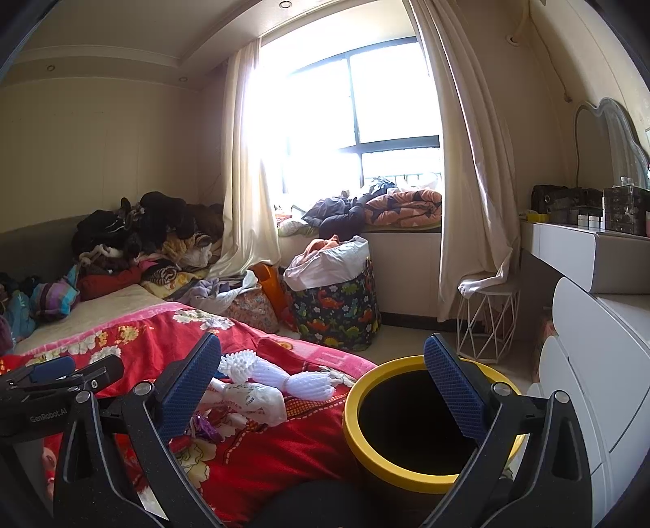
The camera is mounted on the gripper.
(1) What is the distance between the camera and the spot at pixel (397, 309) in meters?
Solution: 1.60 m
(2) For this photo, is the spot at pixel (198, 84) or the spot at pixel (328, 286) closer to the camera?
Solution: the spot at pixel (328, 286)
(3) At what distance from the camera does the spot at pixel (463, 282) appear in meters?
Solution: 1.14 m
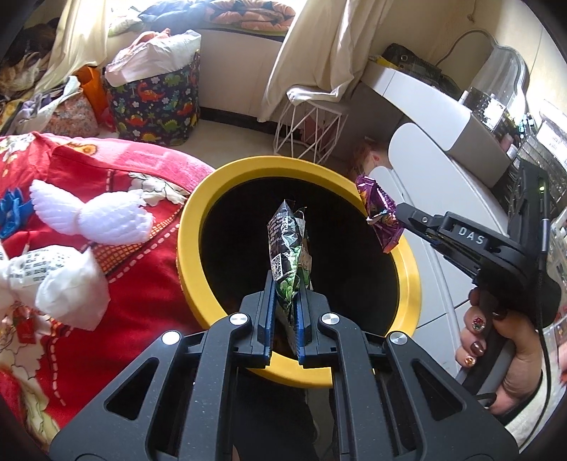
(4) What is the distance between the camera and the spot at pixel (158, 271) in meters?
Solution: 0.17 m
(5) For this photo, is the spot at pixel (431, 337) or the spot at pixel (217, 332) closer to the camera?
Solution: the spot at pixel (217, 332)
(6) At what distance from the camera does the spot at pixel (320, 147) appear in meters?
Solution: 1.23 m
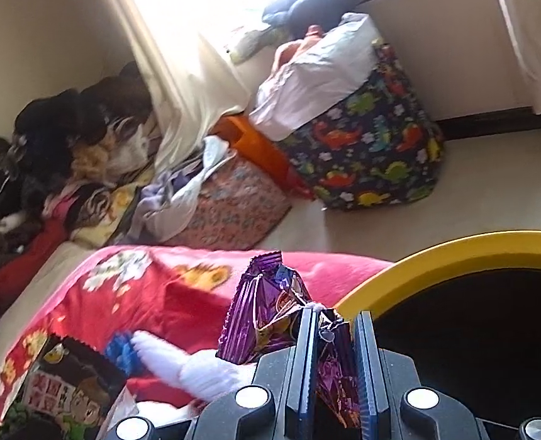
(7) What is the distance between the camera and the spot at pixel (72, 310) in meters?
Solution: 0.67 m
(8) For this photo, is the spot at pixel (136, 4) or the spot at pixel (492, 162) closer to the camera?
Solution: the spot at pixel (492, 162)
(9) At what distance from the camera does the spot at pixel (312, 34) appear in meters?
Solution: 1.22 m
